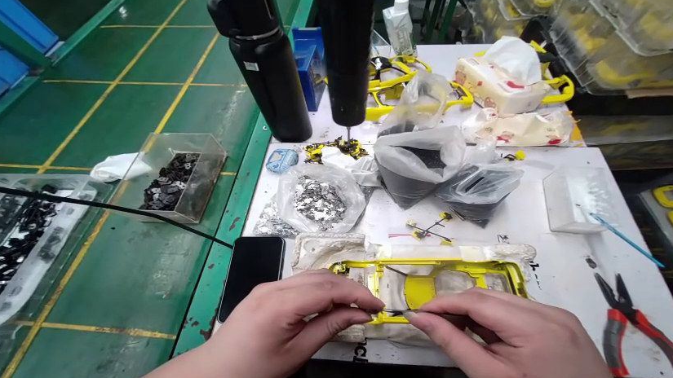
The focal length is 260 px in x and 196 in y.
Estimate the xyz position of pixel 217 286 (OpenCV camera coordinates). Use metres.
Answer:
(-0.176, 0.191, 0.357)

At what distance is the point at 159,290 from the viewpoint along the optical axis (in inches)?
14.52

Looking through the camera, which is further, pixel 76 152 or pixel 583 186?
pixel 76 152

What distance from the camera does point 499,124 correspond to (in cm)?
47.5

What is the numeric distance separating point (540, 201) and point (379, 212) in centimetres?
26.4

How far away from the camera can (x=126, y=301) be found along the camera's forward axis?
0.364m

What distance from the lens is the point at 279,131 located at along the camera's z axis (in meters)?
0.519

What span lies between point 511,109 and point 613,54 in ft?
0.724

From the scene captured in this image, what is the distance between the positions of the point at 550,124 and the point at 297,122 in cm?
45.0

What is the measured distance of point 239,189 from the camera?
48.0cm

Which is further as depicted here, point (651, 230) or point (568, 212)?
point (651, 230)

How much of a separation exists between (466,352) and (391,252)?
20.3 cm

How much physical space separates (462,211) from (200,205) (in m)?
0.431

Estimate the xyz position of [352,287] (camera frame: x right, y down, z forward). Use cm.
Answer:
(1.2, 10.1, 18.3)

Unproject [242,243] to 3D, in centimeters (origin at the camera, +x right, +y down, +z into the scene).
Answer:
(-14.0, 10.9, 37.7)

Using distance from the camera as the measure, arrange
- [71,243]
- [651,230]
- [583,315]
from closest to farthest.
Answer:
[583,315]
[71,243]
[651,230]

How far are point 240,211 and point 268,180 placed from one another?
86 millimetres

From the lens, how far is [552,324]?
0.131 meters

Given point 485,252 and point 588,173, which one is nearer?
point 485,252

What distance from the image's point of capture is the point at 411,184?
0.394 m

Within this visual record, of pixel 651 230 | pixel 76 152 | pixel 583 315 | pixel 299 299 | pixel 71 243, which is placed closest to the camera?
pixel 299 299

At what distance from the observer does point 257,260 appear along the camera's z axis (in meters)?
0.357

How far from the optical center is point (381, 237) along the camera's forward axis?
376 millimetres
